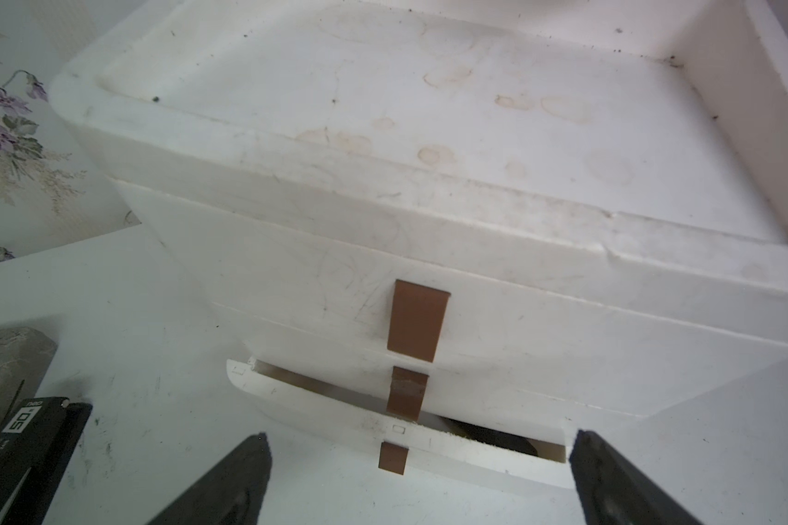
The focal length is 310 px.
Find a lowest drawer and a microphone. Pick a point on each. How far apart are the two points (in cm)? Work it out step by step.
Lowest drawer: pixel (321, 415), depth ≈ 21.6 cm
Microphone: pixel (494, 439), depth ≈ 21.8 cm
Offset in the image plane ≈ 12.2 cm
Depth offset = 21.8 - 21.6 = 0.2 cm
Total distance = √(offset in the image plane² + depth offset²) = √(12.2² + 0.2²) = 12.2 cm
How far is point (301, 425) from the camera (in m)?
0.26
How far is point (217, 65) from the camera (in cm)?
13.8
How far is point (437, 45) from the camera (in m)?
0.16
